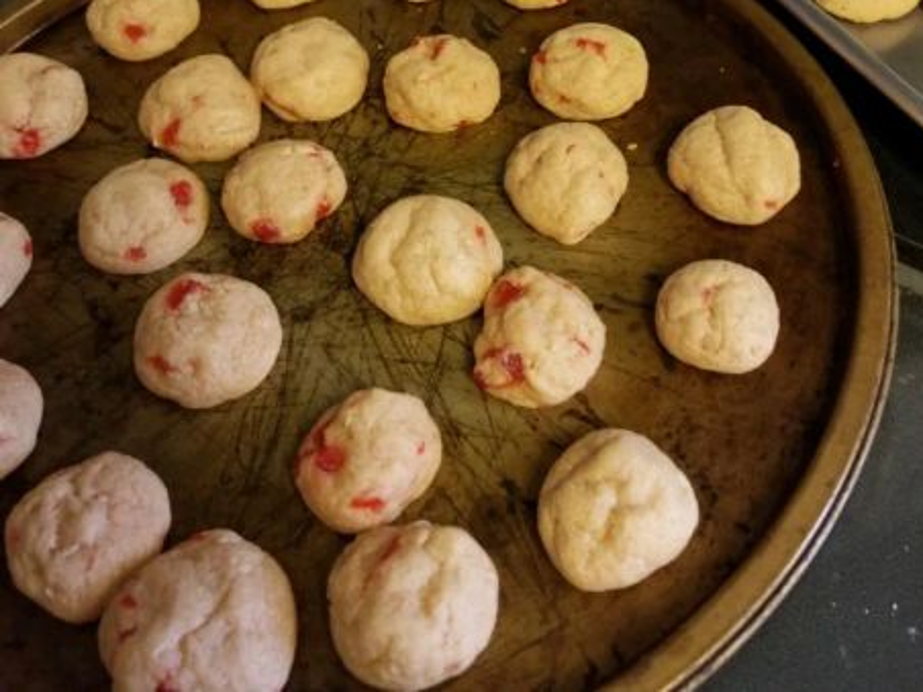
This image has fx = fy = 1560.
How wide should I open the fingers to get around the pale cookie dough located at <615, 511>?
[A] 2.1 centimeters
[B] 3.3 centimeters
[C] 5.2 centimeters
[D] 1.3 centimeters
[B] 3.3 centimeters
